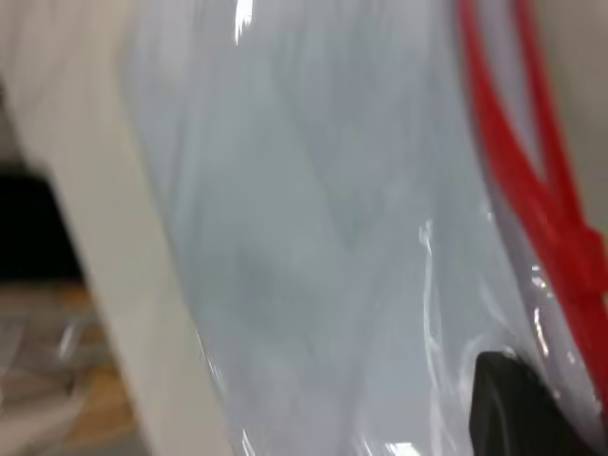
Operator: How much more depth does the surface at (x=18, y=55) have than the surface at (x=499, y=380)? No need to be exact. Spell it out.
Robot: Forty centimetres.
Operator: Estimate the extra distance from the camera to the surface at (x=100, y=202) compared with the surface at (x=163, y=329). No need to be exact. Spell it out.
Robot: Six centimetres.
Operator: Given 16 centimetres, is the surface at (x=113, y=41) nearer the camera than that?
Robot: No.
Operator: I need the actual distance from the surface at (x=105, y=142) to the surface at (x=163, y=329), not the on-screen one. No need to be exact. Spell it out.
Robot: Fourteen centimetres.
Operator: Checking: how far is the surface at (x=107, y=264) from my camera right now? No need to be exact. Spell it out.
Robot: Thirty-nine centimetres.
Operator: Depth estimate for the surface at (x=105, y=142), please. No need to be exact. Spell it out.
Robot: Thirty-nine centimetres.
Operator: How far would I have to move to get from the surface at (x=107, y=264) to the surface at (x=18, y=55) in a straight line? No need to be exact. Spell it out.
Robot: Twenty-four centimetres.
